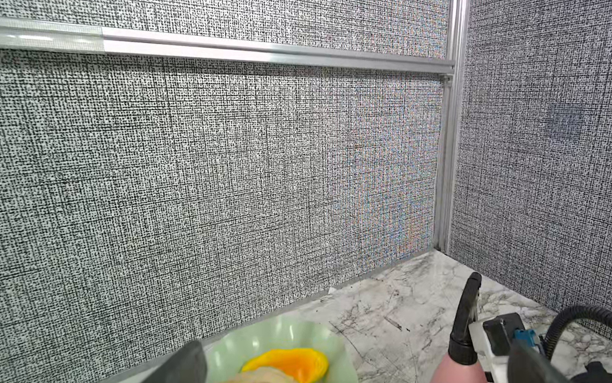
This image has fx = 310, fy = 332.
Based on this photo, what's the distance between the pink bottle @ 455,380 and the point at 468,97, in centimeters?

Approx. 62.6 centimeters.

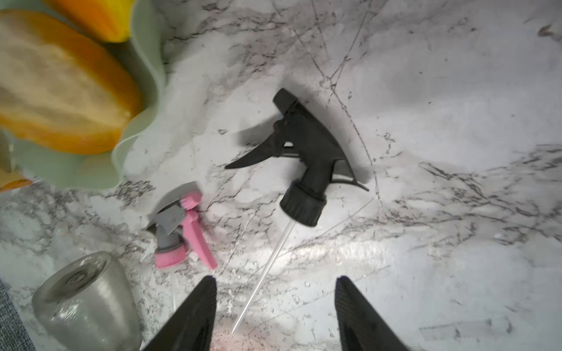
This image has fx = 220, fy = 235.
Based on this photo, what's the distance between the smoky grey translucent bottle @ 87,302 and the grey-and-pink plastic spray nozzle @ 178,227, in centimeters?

Approx. 15.5 centimeters.

